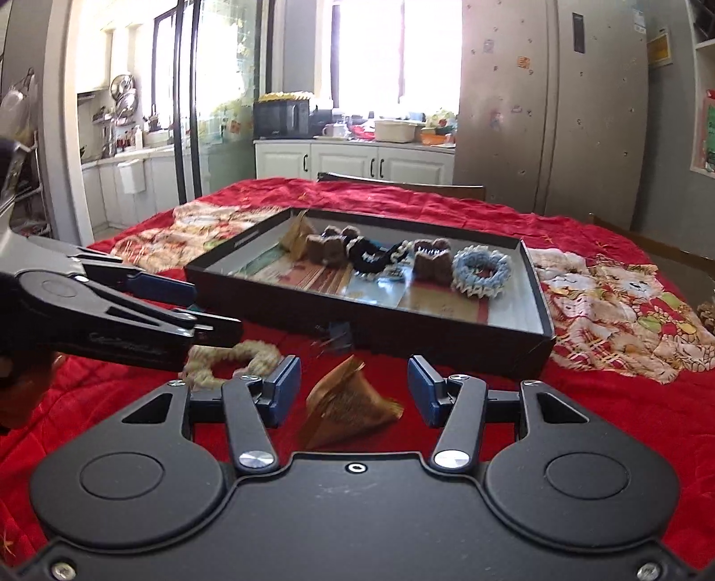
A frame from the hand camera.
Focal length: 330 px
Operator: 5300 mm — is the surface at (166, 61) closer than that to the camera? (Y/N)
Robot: Y
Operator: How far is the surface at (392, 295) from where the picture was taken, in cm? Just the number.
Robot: 31.7
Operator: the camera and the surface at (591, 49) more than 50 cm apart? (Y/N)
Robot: Y
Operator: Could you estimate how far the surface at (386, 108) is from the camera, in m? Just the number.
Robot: 2.093
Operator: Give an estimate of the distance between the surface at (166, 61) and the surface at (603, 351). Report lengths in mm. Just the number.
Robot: 4115
